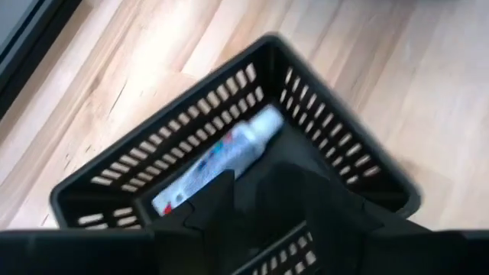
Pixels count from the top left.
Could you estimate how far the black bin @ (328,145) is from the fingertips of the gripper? 56 millimeters.
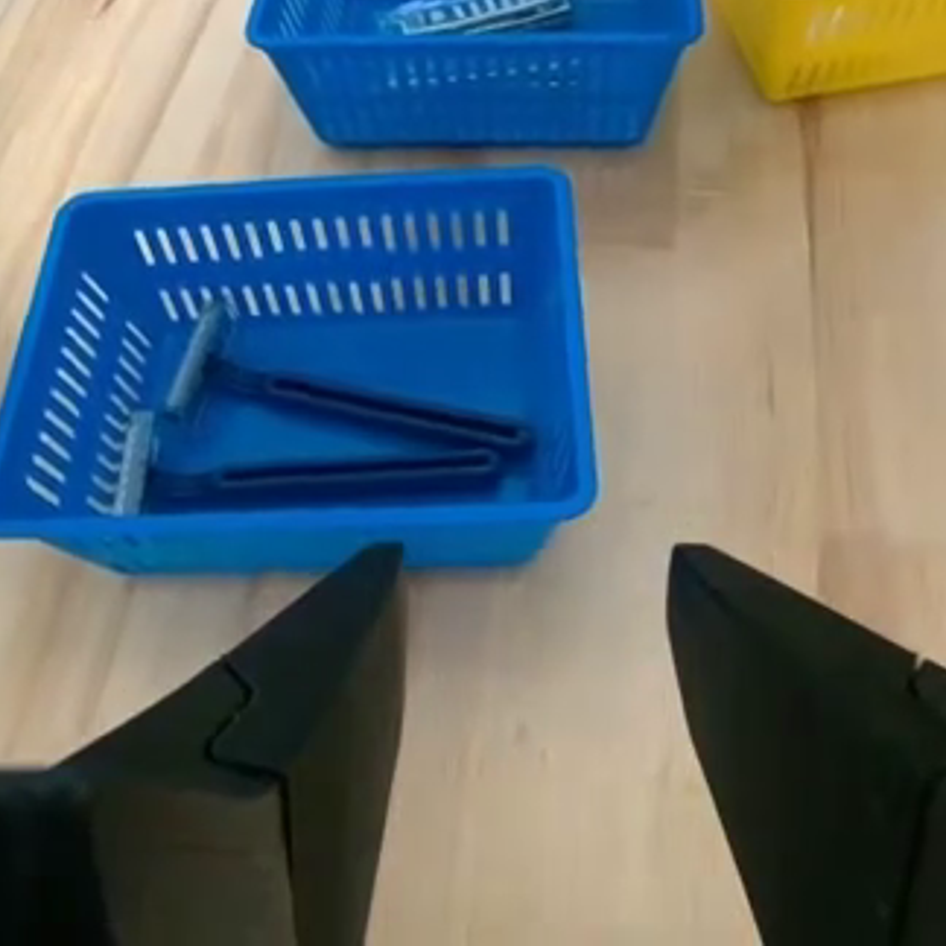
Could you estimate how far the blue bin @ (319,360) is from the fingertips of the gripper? 214 millimeters.
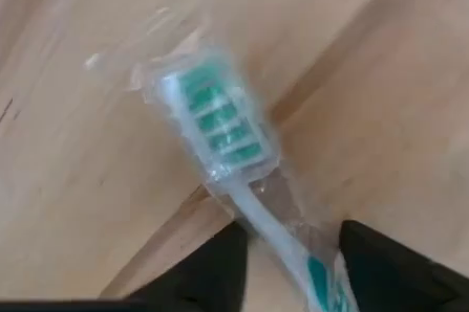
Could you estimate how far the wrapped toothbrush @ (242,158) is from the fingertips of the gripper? 34 millimeters.
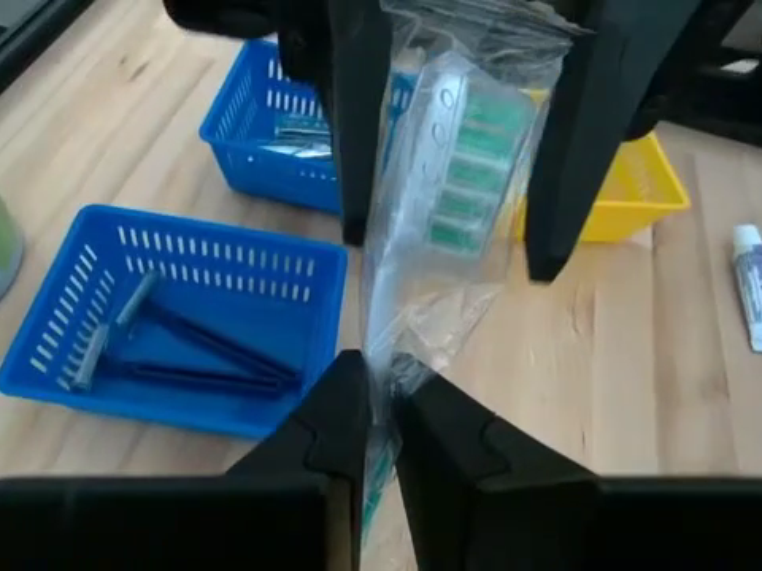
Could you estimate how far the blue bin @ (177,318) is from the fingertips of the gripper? 228 millimeters.
